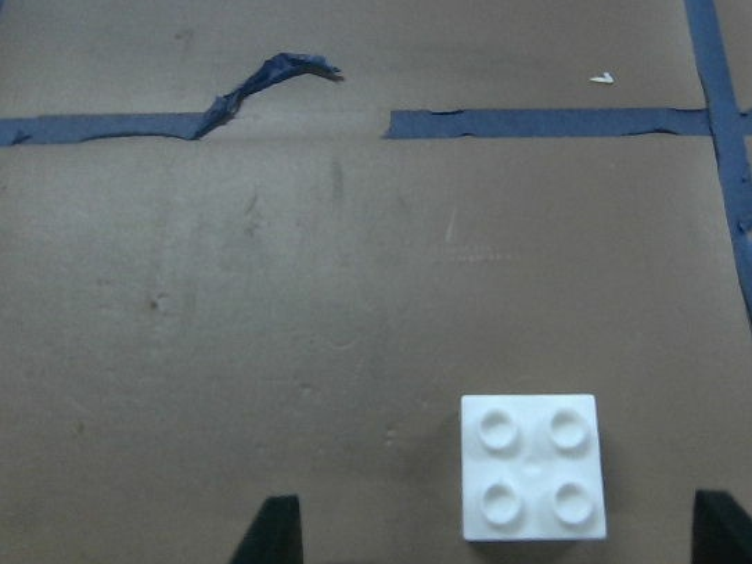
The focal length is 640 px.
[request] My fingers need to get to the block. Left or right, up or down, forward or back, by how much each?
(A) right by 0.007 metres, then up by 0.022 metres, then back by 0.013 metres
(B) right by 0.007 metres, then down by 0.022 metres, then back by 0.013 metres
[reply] (A) right by 0.007 metres, then up by 0.022 metres, then back by 0.013 metres
